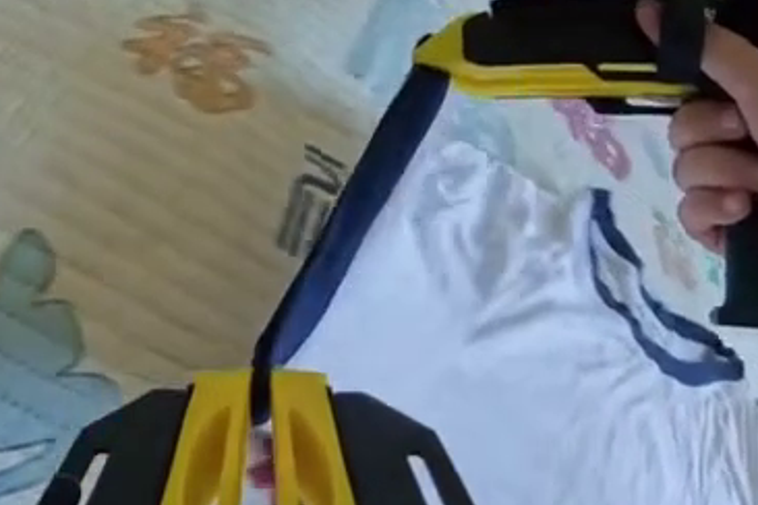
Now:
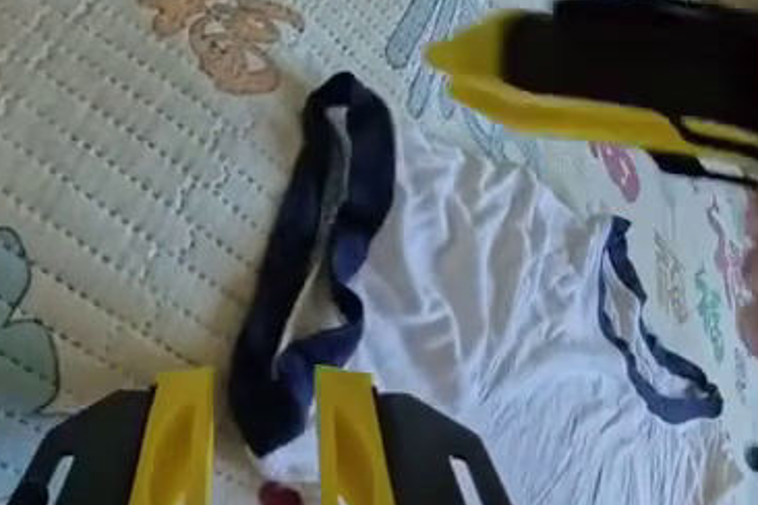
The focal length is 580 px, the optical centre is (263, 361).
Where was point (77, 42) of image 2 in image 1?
[78, 85]
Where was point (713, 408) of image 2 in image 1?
[735, 371]
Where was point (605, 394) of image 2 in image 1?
[610, 355]
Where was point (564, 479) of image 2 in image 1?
[570, 431]
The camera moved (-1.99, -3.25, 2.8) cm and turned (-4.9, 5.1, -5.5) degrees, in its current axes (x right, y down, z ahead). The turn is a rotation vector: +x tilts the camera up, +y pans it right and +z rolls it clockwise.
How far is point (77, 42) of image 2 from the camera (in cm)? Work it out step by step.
Same point in image 1: (78, 85)
Lens distortion: too large to triangulate
Estimated depth ≈ 16.5 cm
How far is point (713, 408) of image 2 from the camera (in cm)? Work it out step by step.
Same point in image 1: (735, 371)
Lens distortion: too large to triangulate
Estimated depth ≈ 39.3 cm
